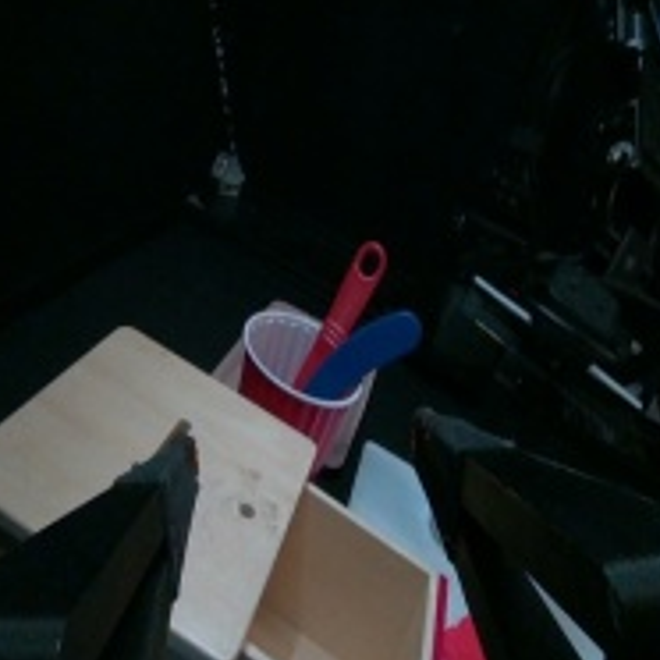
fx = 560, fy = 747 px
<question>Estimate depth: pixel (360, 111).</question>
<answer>The camera is 97.1cm from pixel (360, 111).</answer>
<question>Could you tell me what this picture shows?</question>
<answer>A dark gripper's view of a red cup holding a red-handled utensil and a blue one, beside a pale wooden board and an open-topped wooden compartment.</answer>
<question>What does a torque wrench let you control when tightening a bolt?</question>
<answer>How much turning force is applied</answer>
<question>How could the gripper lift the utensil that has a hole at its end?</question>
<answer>Pinch its upright handle and pull up</answer>
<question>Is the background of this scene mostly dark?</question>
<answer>Yes, most of the background is very dark.</answer>
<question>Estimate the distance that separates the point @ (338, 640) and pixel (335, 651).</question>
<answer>approx 0.8cm</answer>
